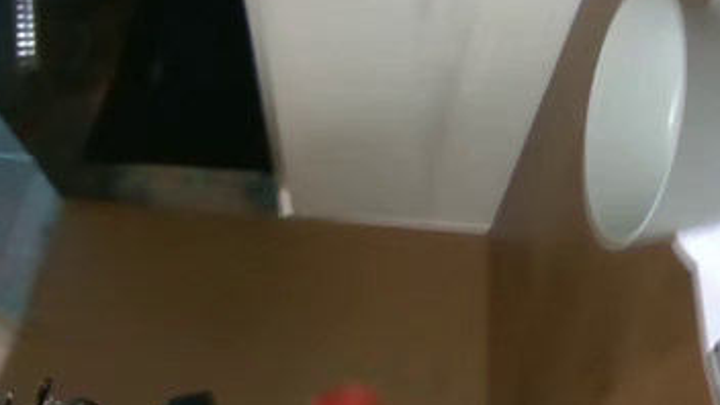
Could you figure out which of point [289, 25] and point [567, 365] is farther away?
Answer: Point [289, 25] is further.
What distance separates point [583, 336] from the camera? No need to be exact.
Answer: 588 mm, roughly.
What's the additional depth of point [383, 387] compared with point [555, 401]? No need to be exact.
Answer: My estimate is 388 mm.
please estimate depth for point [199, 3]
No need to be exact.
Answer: Close to 894 mm.
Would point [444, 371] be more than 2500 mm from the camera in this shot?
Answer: No.
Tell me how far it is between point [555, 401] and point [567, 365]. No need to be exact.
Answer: It's about 54 mm.
